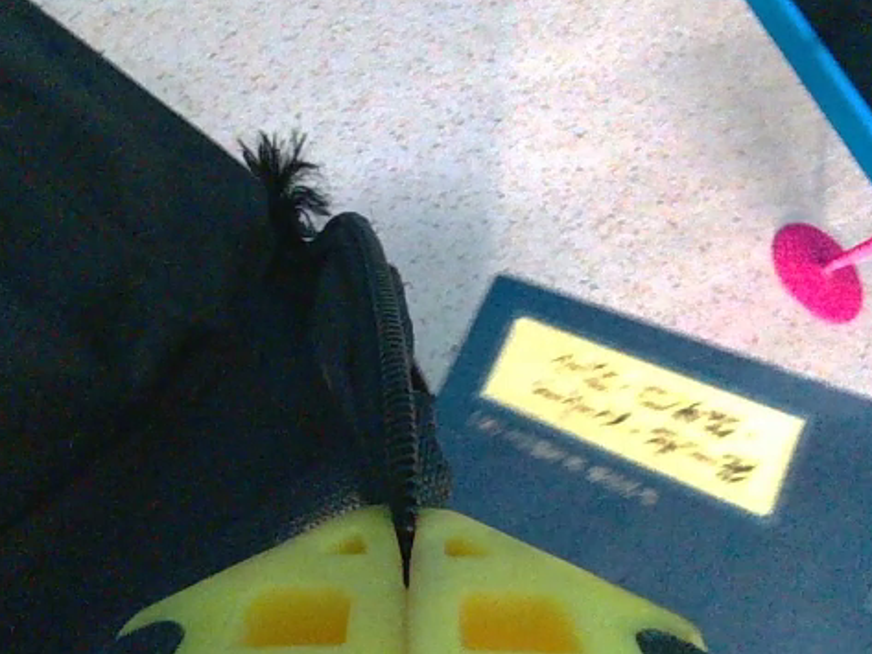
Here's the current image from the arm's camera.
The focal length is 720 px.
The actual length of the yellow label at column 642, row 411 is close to 0.09 metres.
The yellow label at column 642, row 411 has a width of 0.03 metres.
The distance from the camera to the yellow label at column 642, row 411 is 0.22 metres.
